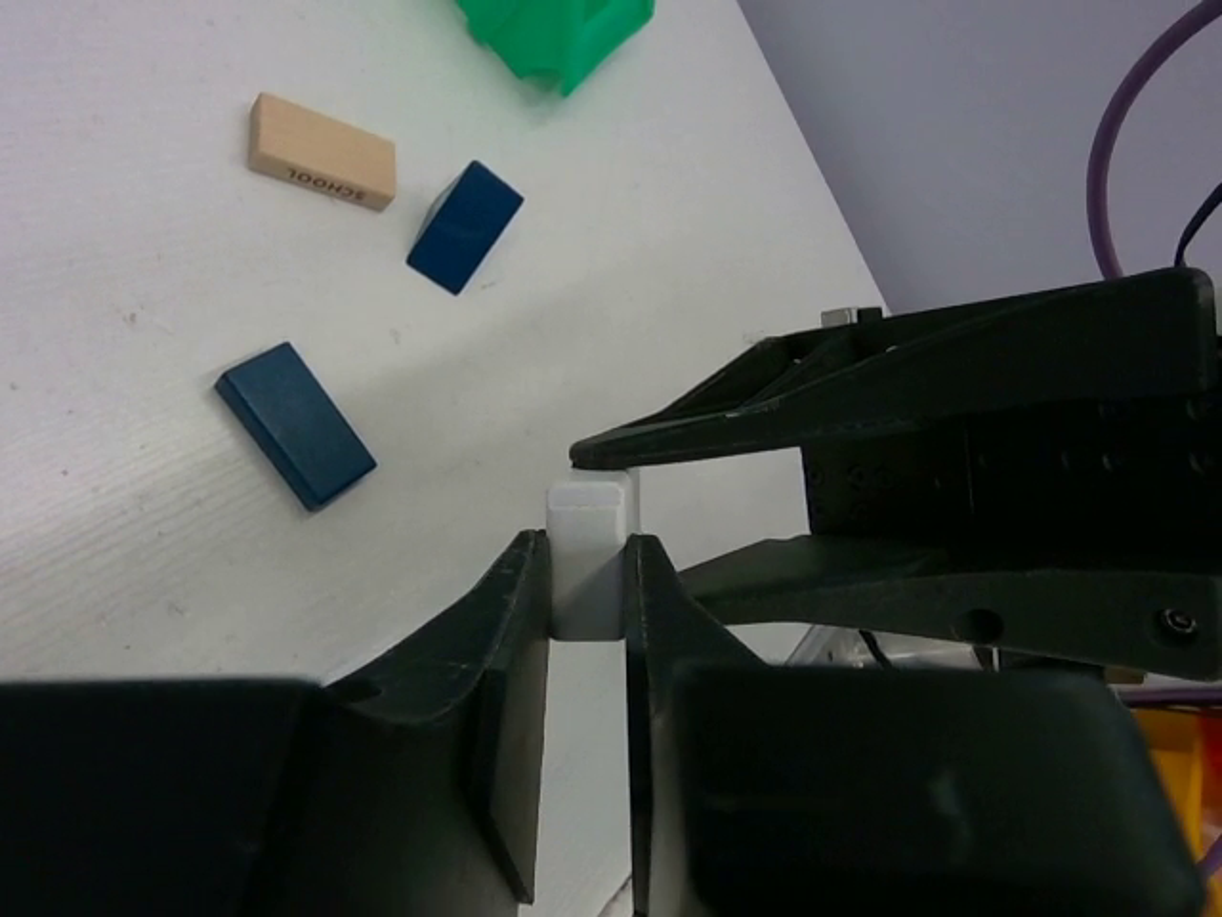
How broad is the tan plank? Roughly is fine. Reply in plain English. 0.03 m wide.
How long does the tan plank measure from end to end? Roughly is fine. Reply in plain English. It's about 0.06 m long.
